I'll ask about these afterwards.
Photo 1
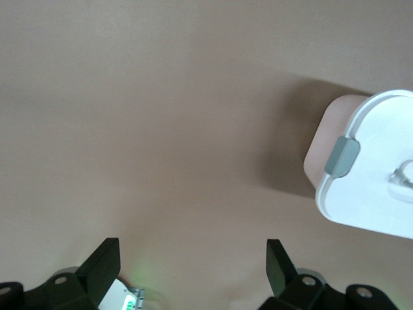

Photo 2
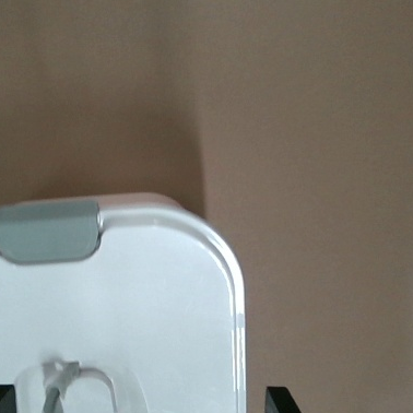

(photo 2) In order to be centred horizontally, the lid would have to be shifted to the right.
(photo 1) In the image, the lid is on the right.
